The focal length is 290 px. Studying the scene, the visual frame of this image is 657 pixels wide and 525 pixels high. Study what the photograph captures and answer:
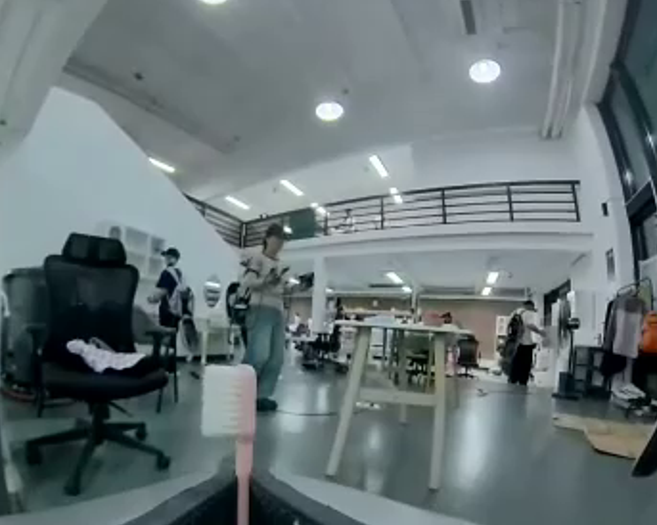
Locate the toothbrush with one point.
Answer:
(232,405)

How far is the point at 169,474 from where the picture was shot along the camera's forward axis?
877 millimetres

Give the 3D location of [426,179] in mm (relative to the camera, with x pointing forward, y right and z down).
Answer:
(6471, 2103, -1793)

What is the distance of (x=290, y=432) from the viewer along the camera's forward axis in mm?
1668

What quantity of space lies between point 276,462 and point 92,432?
2.976 feet

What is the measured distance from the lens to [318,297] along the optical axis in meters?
6.11

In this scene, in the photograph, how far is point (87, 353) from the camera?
85.9 centimetres

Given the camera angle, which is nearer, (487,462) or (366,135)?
(487,462)

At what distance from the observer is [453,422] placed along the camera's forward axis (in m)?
2.25

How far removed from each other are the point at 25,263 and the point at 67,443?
196.4 cm

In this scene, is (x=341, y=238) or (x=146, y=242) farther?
(x=341, y=238)

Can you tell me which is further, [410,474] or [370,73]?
[370,73]

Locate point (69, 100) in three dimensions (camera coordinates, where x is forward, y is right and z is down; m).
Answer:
(2.418, -2.759, -2.115)

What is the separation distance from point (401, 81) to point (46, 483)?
7129mm

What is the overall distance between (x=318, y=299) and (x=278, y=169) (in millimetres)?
3816

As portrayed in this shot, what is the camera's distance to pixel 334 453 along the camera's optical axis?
3.845ft

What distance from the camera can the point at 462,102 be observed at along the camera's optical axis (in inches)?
223.55

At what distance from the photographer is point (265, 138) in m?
7.24
